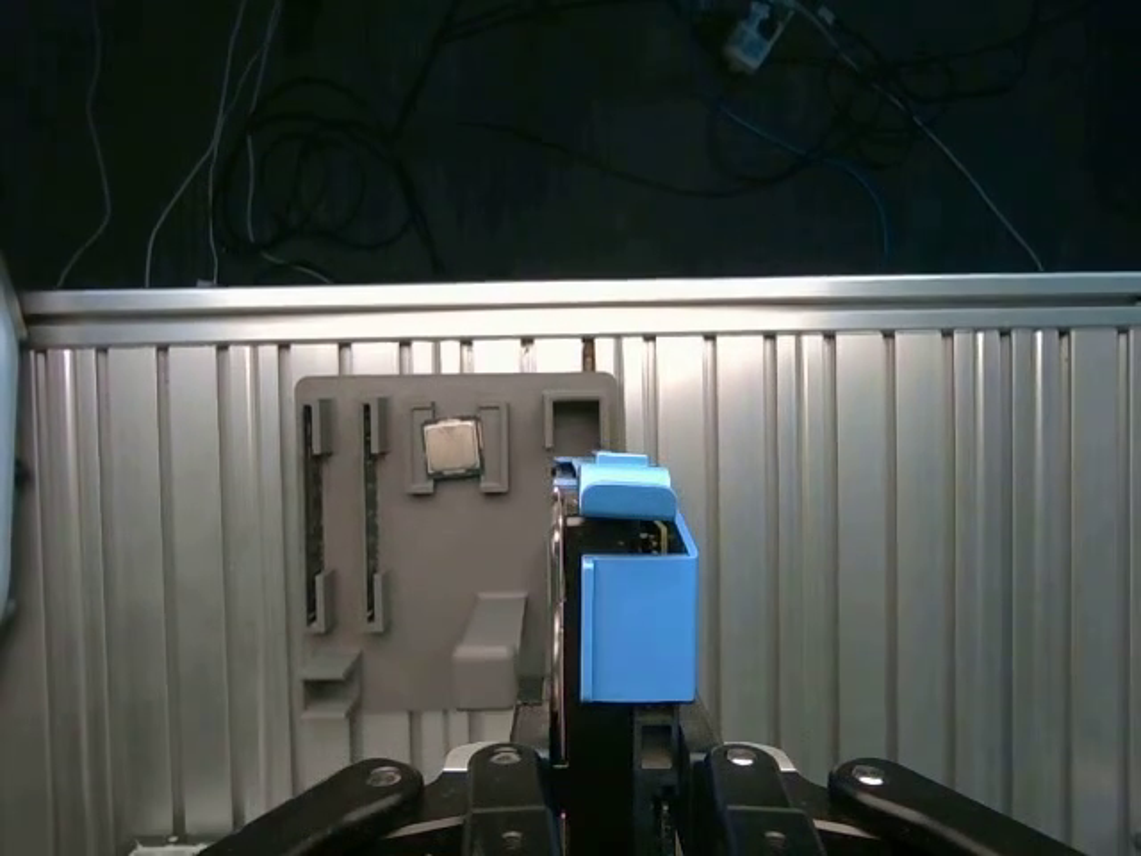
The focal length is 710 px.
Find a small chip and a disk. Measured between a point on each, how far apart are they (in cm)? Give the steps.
Small chip: at (451, 448), depth ≈ 44.1 cm
Disk: at (633, 605), depth ≈ 11.6 cm
Gap across the image ≈ 8.7 cm
Depth gap = 44.1 - 11.6 = 32.5 cm
Total distance = sqrt(gap across the image^2 + depth gap^2) = sqrt(8.7^2 + 32.5^2) = 33.6 cm
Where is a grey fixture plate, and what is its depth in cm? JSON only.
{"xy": [400, 591], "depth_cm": 45.4}
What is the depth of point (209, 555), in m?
0.46
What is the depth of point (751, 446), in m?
0.47
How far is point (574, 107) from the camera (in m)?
1.27
